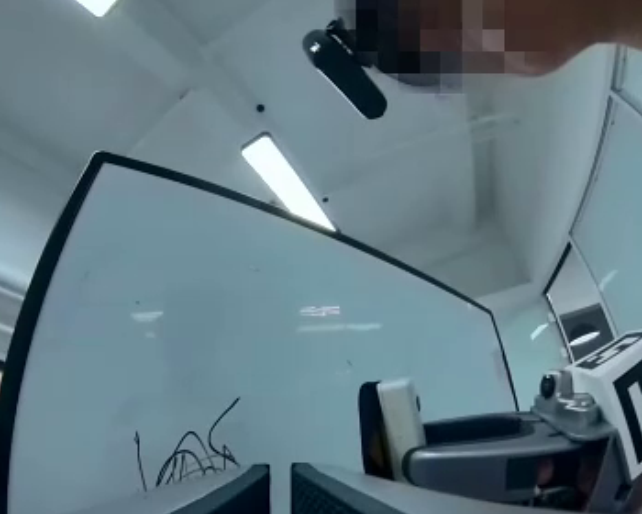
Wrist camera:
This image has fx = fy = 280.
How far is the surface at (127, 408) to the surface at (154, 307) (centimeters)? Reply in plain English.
A straight line from the surface at (127, 408) to the surface at (154, 307) would be 11.7 cm long.
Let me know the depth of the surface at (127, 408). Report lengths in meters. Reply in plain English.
The surface at (127, 408) lies at roughly 0.196 m from the camera.
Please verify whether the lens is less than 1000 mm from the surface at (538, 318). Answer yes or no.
No
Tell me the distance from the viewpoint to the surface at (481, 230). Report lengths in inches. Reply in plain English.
Relative to the camera, the surface at (481, 230) sits at a depth of 132.5 in.
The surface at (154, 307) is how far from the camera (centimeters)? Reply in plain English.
Looking through the camera, the surface at (154, 307) is about 27.4 cm away.
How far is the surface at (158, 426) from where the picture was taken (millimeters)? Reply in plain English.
The surface at (158, 426) appears at a camera distance of 203 mm.
